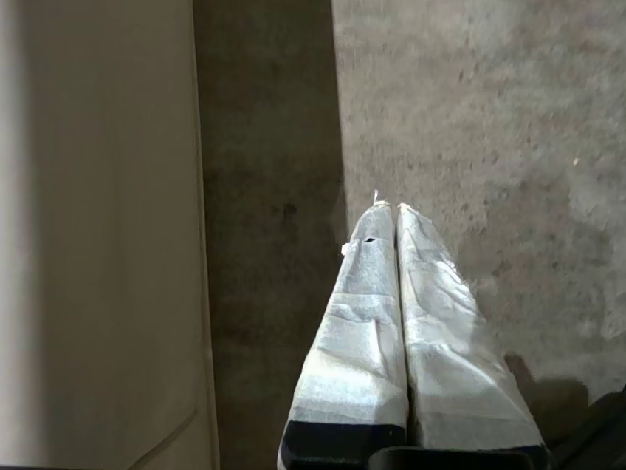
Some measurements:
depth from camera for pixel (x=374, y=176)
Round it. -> 59 cm
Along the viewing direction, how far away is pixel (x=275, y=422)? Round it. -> 59 cm
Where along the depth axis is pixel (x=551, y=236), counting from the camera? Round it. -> 56 cm
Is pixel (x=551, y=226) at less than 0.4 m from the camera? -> no
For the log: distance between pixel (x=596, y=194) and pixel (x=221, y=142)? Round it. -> 47 cm
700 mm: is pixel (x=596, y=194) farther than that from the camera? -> no
